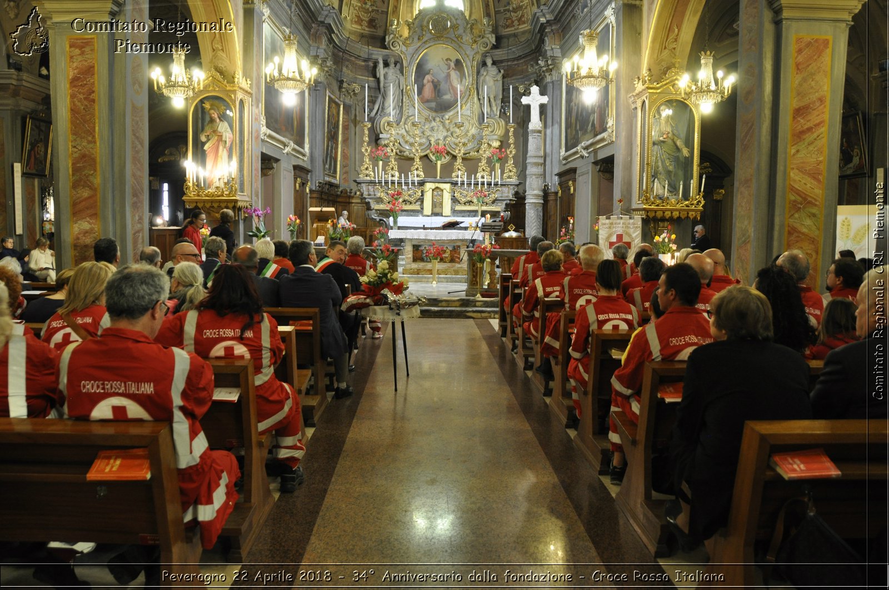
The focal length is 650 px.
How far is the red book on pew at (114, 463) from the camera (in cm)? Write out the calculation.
Edge pixels: (87, 472), (150, 471)
Real size ≈ 20.0 cm
Size in the image = √((150 − 87)² + (472 − 471)²) = 63 px
Distance = focal length × real size / size in the image = 650 × 20.0 / 63 = 206.3 cm
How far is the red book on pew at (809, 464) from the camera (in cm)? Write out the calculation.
Edge pixels: (771, 466), (833, 463)
Real size ≈ 20.1 cm
Size in the image = √((833 − 771)² + (466 − 463)²) = 62 px
Distance = focal length × real size / size in the image = 650 × 20.1 / 62 = 210.7 cm
